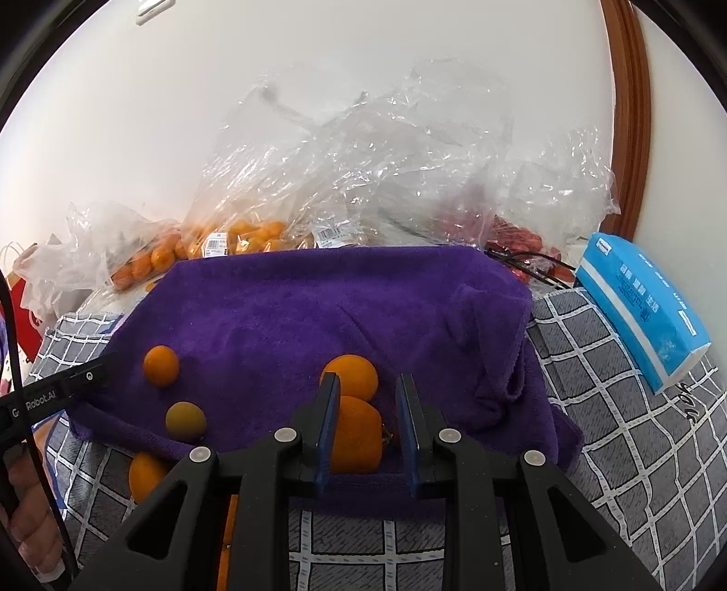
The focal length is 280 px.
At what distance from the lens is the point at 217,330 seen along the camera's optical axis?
9.00 inches

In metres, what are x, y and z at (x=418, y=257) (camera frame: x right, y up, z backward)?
(0.050, 0.036, -0.255)

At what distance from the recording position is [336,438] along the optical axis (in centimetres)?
11.0

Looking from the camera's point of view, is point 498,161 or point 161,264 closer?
point 498,161

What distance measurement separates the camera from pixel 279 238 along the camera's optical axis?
1.065 feet

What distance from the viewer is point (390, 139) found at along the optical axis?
232 mm

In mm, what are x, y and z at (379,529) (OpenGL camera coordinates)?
(7, -114, -103)

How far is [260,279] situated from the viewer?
0.272m

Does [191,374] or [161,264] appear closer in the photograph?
[191,374]

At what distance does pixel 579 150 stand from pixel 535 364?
1.030 feet

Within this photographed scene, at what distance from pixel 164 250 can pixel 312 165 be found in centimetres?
25.8

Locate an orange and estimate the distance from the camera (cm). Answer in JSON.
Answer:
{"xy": [357, 434], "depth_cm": 11.2}

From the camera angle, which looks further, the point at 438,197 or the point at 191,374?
the point at 438,197

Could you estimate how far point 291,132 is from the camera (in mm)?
297

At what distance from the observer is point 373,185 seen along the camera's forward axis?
258mm

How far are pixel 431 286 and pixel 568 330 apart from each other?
131 mm

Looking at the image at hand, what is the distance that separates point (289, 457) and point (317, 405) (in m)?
0.024

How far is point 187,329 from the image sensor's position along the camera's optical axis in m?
0.231

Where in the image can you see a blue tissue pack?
(643, 310)

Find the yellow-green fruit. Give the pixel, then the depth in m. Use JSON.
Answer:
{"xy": [186, 420], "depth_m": 0.133}
